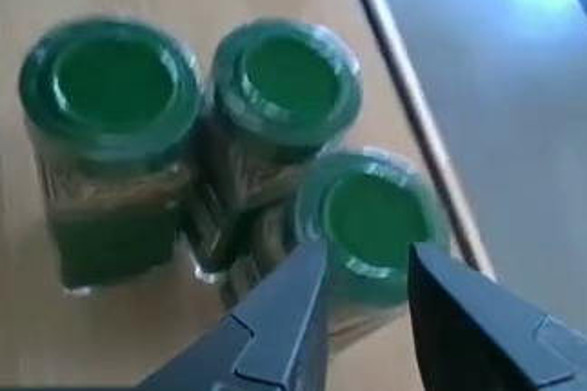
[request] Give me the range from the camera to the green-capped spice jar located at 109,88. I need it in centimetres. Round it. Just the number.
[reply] 15
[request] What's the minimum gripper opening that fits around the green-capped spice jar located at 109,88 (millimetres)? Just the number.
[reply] 40
